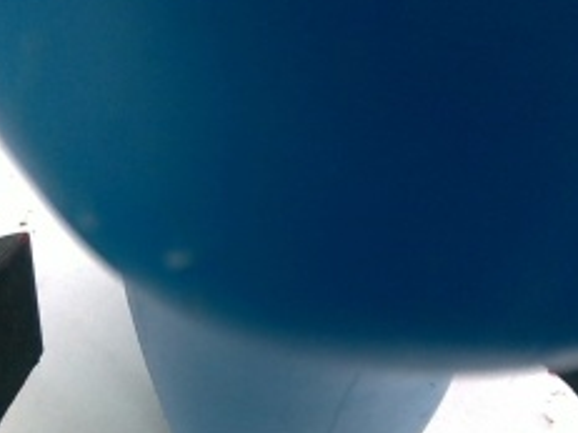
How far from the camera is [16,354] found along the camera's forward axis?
0.082 m

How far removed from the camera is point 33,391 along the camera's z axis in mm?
152

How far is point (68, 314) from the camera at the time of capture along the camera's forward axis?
0.542ft

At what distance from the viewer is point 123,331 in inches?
6.45

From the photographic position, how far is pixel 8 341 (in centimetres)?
7.9

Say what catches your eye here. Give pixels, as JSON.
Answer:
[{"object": "bottle", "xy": [359, 111]}]

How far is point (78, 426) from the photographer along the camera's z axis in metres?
0.148

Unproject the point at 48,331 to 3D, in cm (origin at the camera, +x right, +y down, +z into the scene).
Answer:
(-7.5, 3.6, 16.2)

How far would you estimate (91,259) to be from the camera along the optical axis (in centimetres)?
17.7

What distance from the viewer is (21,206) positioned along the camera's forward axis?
0.608 feet
